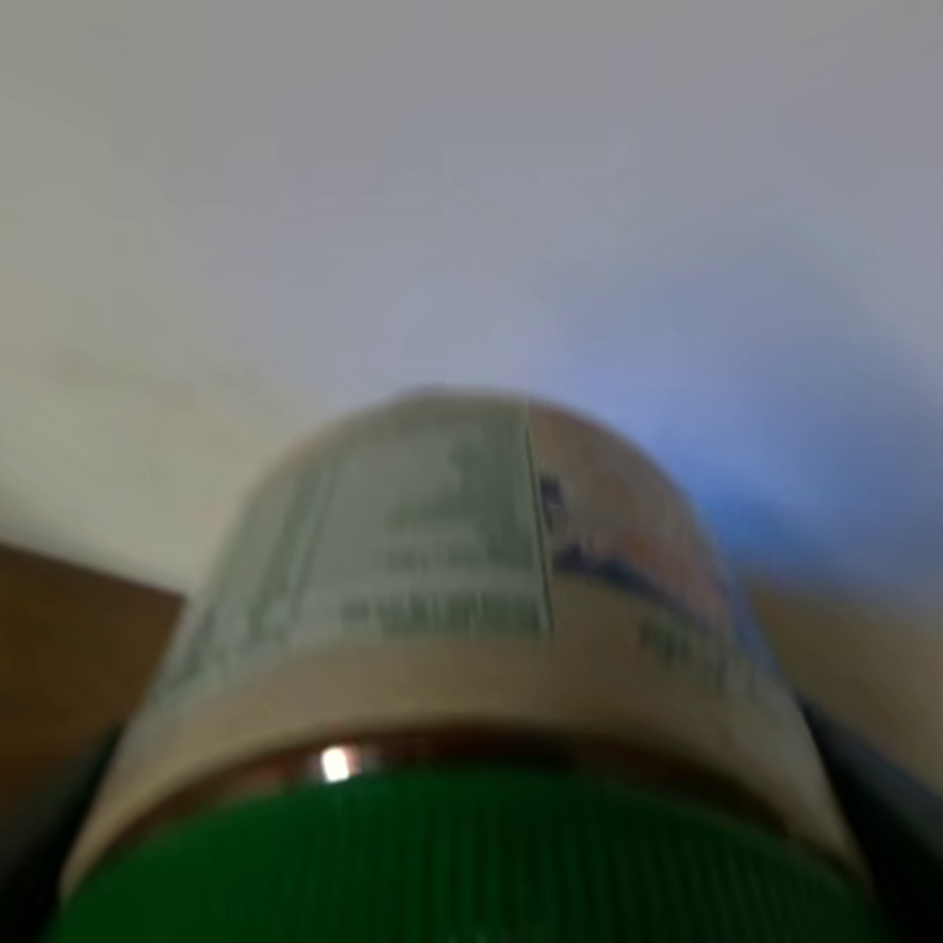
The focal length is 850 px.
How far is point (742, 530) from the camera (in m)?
0.264
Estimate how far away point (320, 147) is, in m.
0.217
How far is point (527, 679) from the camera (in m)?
0.065
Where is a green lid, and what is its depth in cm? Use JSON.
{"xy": [396, 855], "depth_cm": 5.6}
